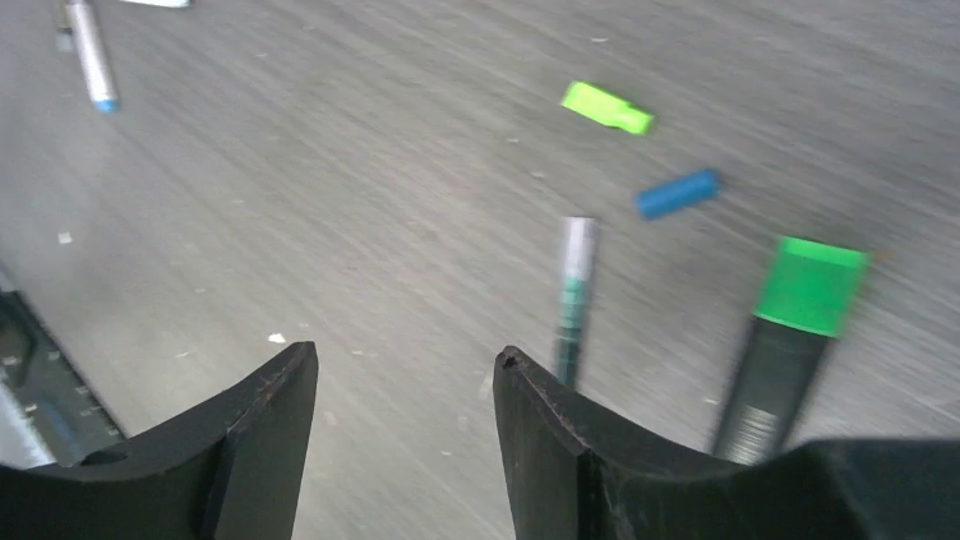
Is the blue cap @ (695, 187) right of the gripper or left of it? right
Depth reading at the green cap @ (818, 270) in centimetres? about 20.1 cm
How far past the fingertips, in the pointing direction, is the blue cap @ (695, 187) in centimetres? about 9.4 cm
